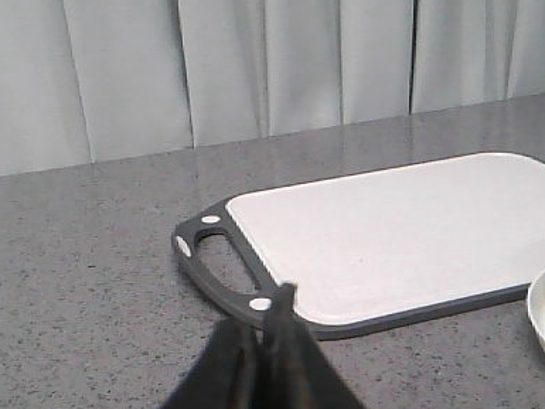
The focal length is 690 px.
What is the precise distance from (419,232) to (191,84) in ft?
1.132

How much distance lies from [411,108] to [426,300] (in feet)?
1.579

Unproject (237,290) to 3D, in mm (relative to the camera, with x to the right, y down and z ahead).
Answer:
(-25, 60, 481)

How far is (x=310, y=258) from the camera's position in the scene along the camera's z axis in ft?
1.673

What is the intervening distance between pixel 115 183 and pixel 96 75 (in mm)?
122

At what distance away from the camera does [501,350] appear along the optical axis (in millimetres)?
403

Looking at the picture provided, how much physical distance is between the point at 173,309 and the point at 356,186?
9.49 inches

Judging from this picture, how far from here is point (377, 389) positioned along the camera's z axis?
376mm

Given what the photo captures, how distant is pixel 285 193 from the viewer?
2.070 feet

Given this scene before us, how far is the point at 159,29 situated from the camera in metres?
0.742

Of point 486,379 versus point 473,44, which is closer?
point 486,379

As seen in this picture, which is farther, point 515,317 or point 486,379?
point 515,317

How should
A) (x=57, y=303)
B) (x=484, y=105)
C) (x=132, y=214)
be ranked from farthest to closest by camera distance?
(x=484, y=105), (x=132, y=214), (x=57, y=303)

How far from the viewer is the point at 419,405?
362 millimetres

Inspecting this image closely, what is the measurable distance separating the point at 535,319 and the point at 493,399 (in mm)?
68

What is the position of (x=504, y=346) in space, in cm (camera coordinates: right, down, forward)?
(13.5, 8.2, 40.6)

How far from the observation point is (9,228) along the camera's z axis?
2.009 feet

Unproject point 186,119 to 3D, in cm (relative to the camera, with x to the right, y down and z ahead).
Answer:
(-9.8, -9.7, 78.9)

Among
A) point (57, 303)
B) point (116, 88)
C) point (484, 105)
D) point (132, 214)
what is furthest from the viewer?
point (484, 105)

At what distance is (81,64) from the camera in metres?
0.728

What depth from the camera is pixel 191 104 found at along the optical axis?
78.0 cm

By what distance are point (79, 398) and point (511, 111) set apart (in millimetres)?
662

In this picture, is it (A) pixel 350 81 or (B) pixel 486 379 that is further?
(A) pixel 350 81
